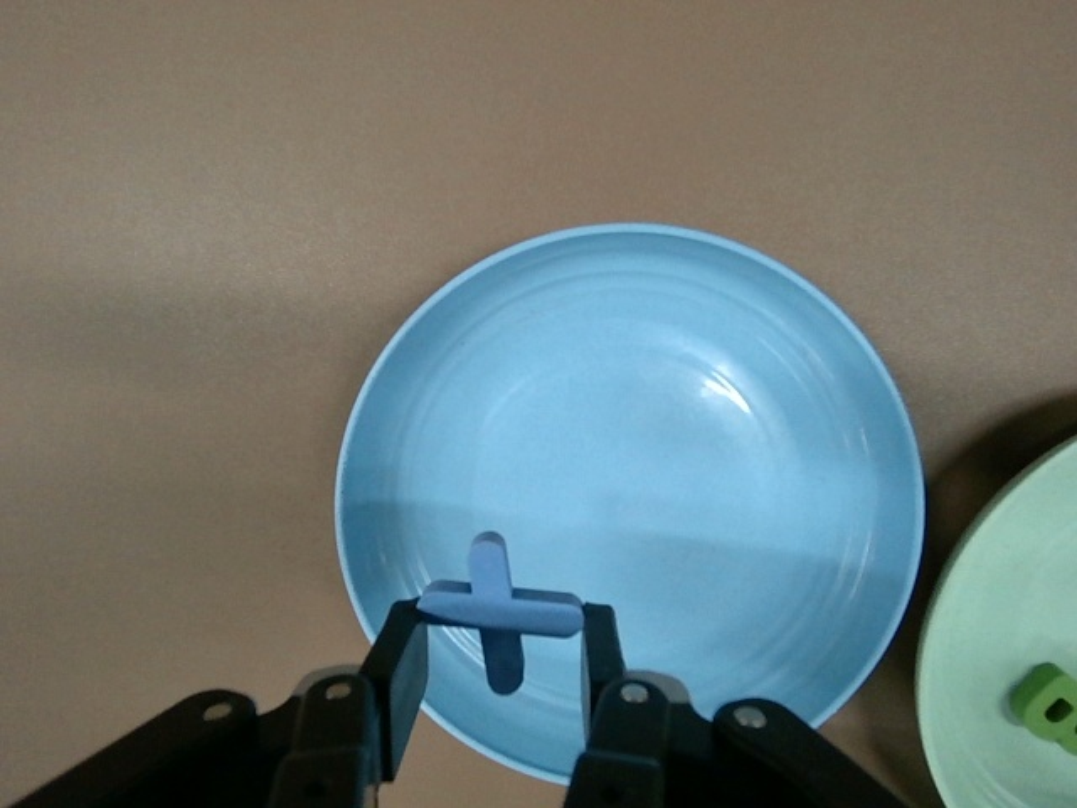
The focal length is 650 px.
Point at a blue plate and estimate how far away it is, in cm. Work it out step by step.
Location: (633, 399)
Endpoints: (360, 392), (920, 525)
Span in pixels = √((920 − 360)² + (525 − 392)²) = 576 px
Real span ≈ 18.9 cm
Depth = focal length × real span / span in pixels = 650 × 18.9 / 576 = 21.3 cm
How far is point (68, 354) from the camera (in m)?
0.252
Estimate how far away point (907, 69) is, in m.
0.219
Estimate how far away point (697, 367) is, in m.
0.231
